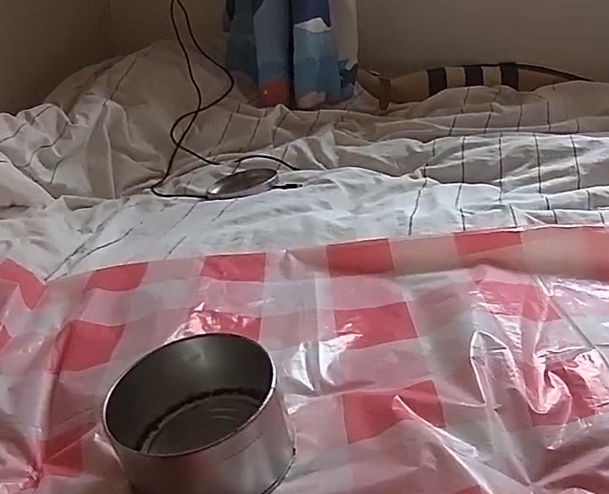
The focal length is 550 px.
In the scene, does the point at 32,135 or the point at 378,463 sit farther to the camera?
the point at 32,135

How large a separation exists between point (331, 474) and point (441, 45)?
1046 millimetres

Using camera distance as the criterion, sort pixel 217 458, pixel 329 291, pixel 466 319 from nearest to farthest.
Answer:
pixel 217 458 < pixel 466 319 < pixel 329 291

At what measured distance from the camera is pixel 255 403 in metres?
0.317

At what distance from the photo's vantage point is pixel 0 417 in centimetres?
33.9

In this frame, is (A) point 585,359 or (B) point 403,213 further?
(B) point 403,213

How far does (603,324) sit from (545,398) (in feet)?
0.341

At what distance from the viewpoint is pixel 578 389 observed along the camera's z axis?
0.289 metres

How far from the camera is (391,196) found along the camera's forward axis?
0.699 meters

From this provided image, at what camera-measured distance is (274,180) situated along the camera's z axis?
75.9 cm

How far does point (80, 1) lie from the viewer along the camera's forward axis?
1.146 metres

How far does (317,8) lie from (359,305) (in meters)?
0.738

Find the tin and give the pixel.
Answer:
[199,437]

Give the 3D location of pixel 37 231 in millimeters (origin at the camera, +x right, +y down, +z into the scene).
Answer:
(-330, -35, 626)

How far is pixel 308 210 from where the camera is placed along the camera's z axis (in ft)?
2.144

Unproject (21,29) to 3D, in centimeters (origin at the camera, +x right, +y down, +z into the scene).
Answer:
(-59.3, -48.1, 97.8)

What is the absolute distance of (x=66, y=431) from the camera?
32.8cm

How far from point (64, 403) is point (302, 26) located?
2.684 ft
